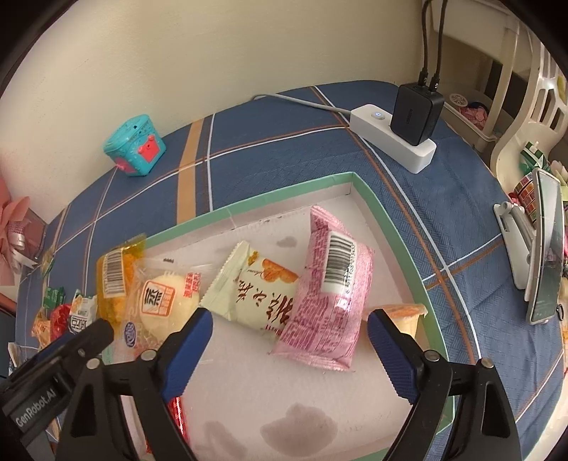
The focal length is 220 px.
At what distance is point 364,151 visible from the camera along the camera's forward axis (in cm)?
23.7

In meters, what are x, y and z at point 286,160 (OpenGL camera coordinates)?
(-0.002, 0.104, -0.242)

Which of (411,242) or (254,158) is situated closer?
(411,242)

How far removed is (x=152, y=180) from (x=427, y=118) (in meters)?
0.368

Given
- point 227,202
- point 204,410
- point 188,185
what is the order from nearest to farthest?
point 204,410
point 227,202
point 188,185

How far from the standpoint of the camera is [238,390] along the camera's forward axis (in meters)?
0.145

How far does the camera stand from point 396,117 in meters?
0.187

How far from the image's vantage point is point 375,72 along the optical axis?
322mm

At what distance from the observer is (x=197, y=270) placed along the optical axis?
0.197 meters

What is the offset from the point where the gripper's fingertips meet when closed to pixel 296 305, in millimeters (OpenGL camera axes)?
(5, 0, -7)

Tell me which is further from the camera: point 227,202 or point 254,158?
point 254,158

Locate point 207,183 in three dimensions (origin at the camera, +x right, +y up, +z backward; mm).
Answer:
(-97, 81, -244)

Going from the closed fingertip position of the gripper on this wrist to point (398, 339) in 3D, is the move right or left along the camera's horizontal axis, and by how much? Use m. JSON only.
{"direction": "right", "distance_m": 0.045}

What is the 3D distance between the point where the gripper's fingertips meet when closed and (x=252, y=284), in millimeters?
44

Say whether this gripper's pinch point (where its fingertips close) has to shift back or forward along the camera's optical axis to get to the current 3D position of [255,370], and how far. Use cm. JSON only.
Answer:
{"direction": "forward", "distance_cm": 2.2}

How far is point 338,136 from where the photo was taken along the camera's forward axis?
254mm

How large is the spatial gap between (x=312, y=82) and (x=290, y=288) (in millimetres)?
399

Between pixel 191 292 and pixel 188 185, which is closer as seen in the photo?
pixel 191 292

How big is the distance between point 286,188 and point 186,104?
310 millimetres

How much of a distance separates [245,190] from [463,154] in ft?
1.033

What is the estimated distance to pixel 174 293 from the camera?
0.148 meters

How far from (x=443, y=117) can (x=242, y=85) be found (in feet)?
1.246

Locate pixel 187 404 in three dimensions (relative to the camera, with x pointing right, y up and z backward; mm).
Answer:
(-89, -138, -142)

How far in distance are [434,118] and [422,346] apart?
0.221 meters

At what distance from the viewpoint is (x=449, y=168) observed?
21.1 cm

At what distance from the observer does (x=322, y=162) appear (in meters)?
0.235

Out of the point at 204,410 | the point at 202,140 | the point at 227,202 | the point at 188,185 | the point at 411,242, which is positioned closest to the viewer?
the point at 204,410
